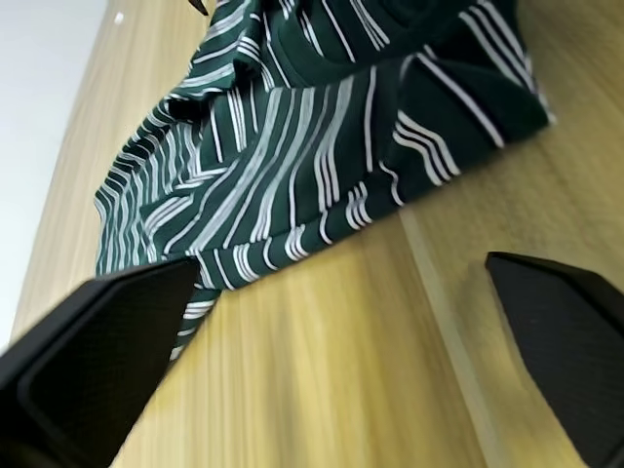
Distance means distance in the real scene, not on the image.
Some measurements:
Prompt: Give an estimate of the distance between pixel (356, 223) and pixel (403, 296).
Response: 0.038 m

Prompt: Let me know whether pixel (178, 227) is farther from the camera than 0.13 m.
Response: yes

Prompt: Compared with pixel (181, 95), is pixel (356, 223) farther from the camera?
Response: no

